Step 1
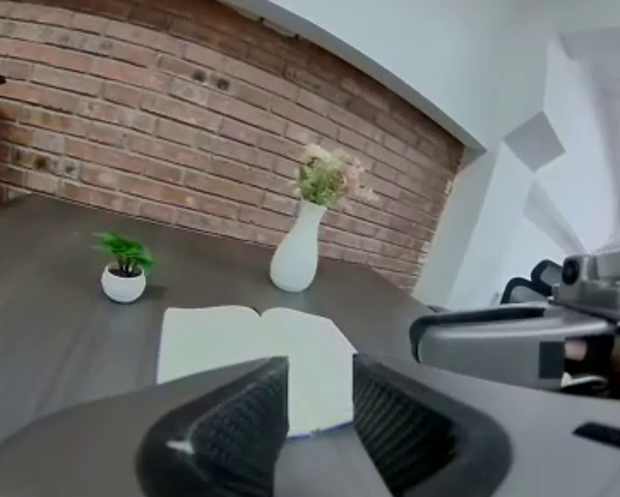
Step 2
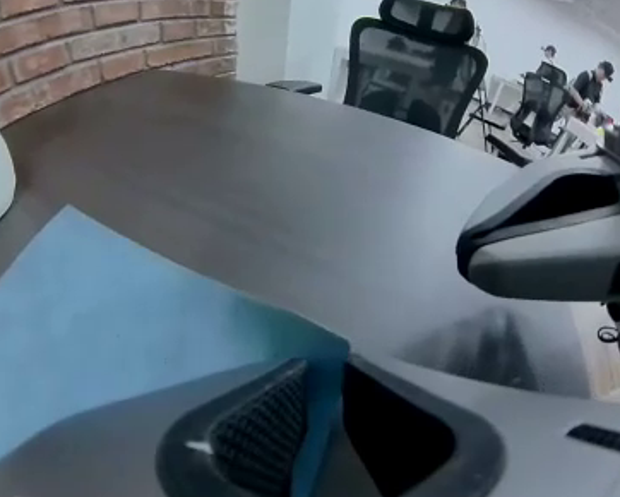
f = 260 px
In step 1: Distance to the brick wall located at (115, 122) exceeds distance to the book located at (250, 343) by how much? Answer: Looks like 0.23 metres.
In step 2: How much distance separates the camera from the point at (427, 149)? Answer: It's 0.34 metres away.
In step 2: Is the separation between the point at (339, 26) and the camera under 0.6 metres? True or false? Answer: False
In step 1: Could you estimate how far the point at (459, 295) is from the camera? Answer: Its depth is about 1.09 metres.
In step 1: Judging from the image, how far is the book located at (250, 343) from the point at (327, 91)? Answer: approx 0.79 metres
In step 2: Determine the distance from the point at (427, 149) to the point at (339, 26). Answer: 0.97 metres
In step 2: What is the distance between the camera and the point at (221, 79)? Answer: The depth is 0.45 metres.
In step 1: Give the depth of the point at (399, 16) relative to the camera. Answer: Roughly 0.64 metres from the viewpoint.
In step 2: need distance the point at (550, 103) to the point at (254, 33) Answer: That's roughly 2.97 metres.
